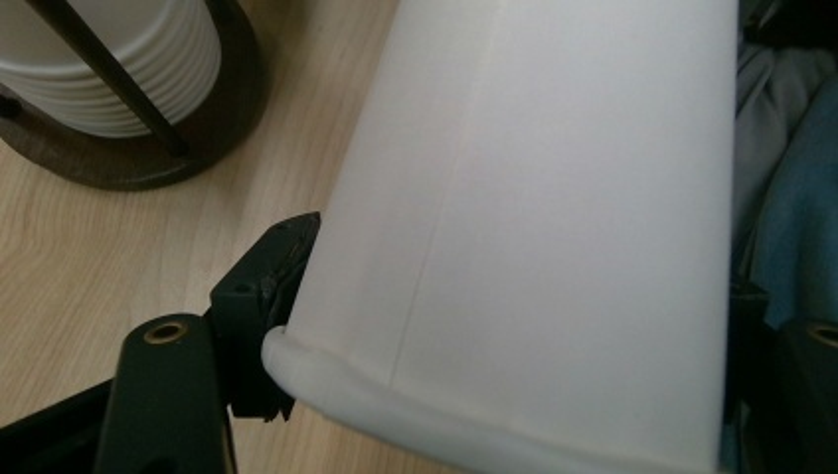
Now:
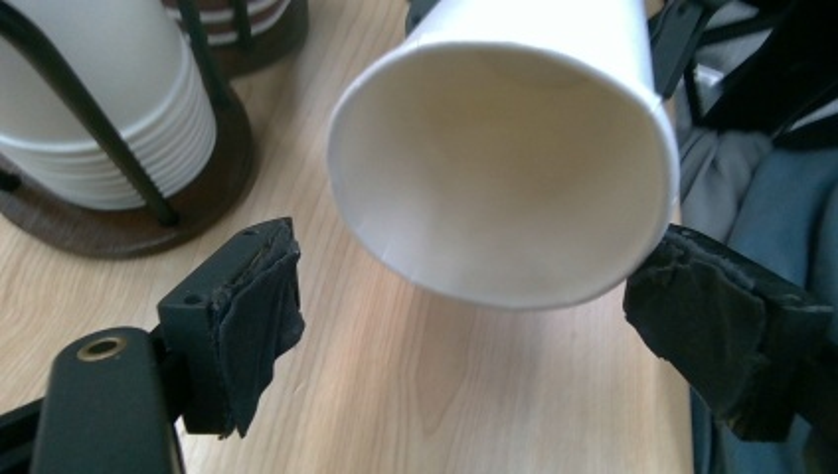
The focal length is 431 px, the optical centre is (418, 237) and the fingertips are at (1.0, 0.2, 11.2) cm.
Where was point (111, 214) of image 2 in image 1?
[117, 142]
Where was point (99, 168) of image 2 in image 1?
[97, 94]
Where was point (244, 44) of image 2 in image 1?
out of view
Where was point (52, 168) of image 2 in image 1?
[48, 94]
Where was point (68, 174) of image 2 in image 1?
[66, 100]
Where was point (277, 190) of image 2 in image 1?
[290, 115]
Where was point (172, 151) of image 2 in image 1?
[175, 73]
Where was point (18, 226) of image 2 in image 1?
[25, 155]
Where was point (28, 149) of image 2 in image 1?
[19, 72]
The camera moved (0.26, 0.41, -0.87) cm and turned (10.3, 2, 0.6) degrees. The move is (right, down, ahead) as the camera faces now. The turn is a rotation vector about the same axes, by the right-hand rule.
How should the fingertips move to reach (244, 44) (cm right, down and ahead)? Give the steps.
Match in image 1: out of view, so can't triangulate
Depth ~ 22.0 cm
Right of the camera = (x - centre x) * depth / focal length = (244 - 418) * 22.0 / 431 = -8.9 cm
Down from the camera = (y - centre y) * depth / focal length = (44 - 237) * 22.0 / 431 = -9.9 cm
Offset = (right, down, depth) - fingertips = (-8.9, -9.9, 22.0) - (1.0, 0.2, 11.2) = (-9.9, -10.1, 10.8) cm
Between the fingers? no
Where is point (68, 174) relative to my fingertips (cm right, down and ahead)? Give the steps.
Match in image 1: (66, 100)
Lens distortion: small
Corrected for the turn = (66, 100) rotated by (-10.3, -2, -0.6) degrees = (54, 182)
Parallax in x = 54 - 68 = -14 px
Pixels from centre = 54 - 418 = -364 px
Depth = (focal length * move right - pixels from centre * move ahead) / parallax = (431 * 0.26 - (-364) * (-0.87)) / (-14) = (112.06 - 316.68) / (-14) = -204.62 / (-14) = 14.6 cm
Right of the camera = (x - centre x) * depth / focal length = (68 - 418) * 14.6 / 431 = -11.9 cm
Down from the camera = (y - centre y) * depth / focal length = (174 - 237) * 14.6 / 431 = -2.1 cm
Offset = (right, down, depth) - fingertips = (-11.9, -2.1, 14.6) - (1.0, 0.2, 11.2) = (-12.9, -2.3, 3.4) cm
Between the fingers? no
